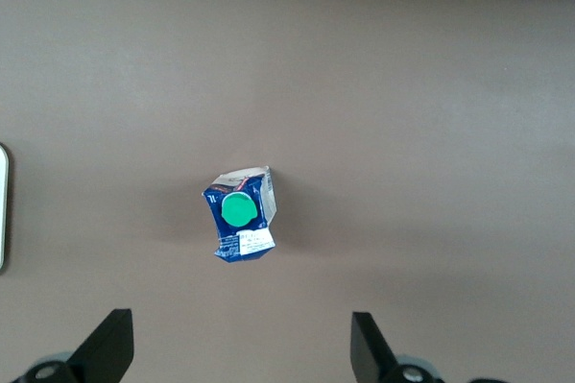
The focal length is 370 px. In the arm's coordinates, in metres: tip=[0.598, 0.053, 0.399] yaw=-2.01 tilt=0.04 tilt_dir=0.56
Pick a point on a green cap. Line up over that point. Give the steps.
Green cap: at (239, 208)
Where the gripper would land: (265, 225)
Error right in the picture ≈ -0.025 m
Error up in the picture ≈ 0.018 m
Picture right, in the arm's axes = (cos(yaw), sin(yaw)) = (cos(-2.01), sin(-2.01)) = (-0.425, -0.905)
Picture up, in the arm's axes = (-sin(yaw), cos(yaw)) = (0.905, -0.425)
Move = error right × picture right + error up × picture up = -0.025 × (-0.425, -0.905) + 0.018 × (0.905, -0.425) = (0.027, 0.015) m
Goal = tip + move = (0.598, 0.053) + (0.027, 0.015) = (0.625, 0.068) m
Distance to move = √(0.027² + 0.015²) = 0.031 m
Lined up before the move (within 0.02 m)? 0.031 ≥ 0.02, so no
